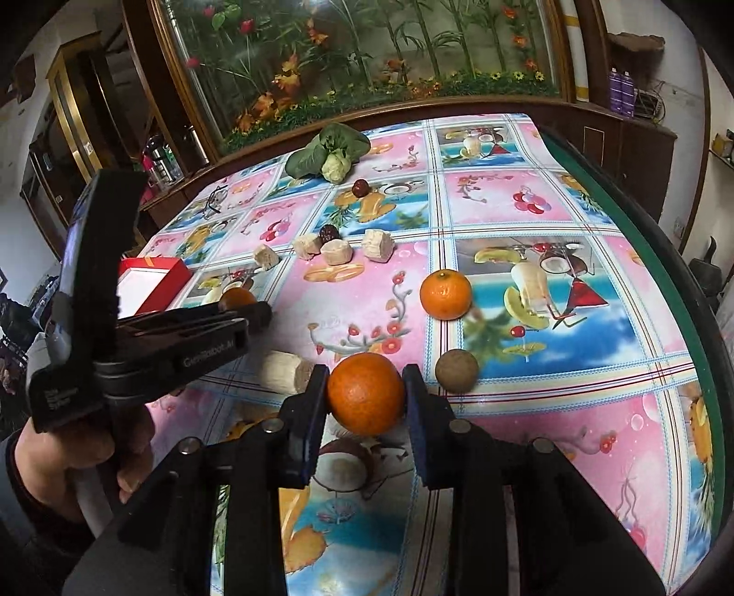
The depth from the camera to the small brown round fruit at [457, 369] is 4.9 inches.
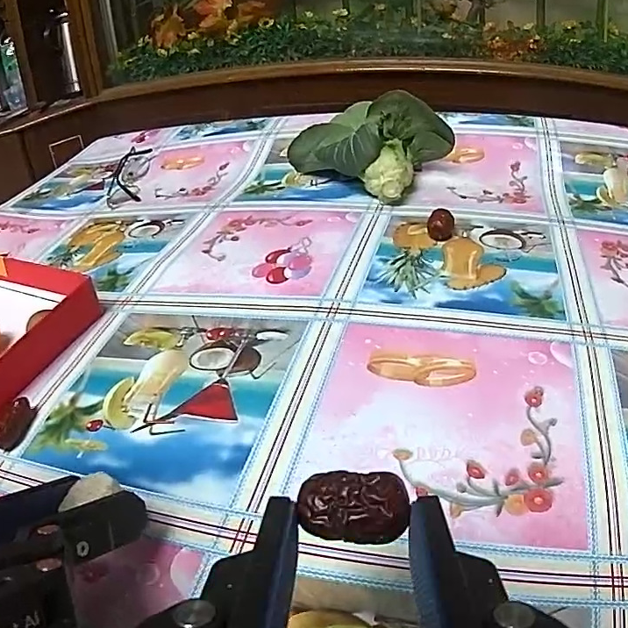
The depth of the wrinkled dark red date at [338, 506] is 4.3 inches.
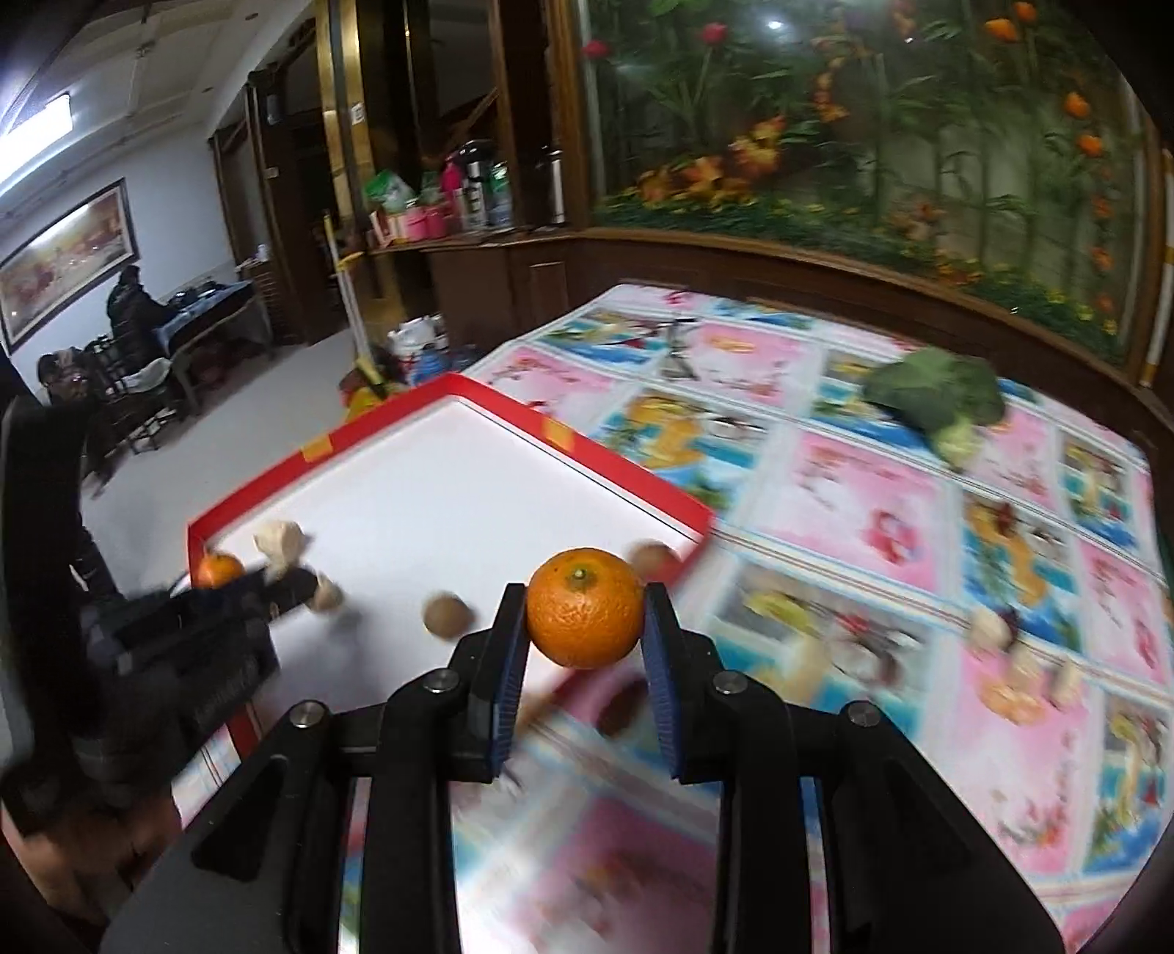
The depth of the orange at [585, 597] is 3.9 inches.
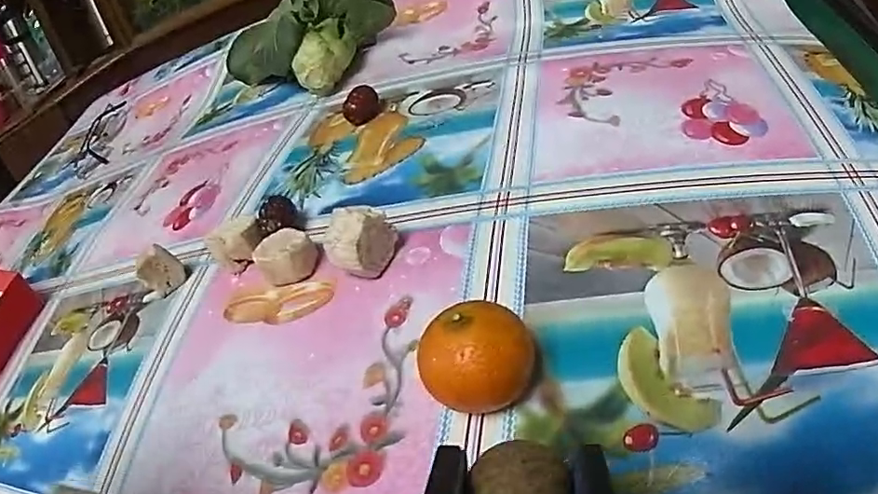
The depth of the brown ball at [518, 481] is 4.2 inches.
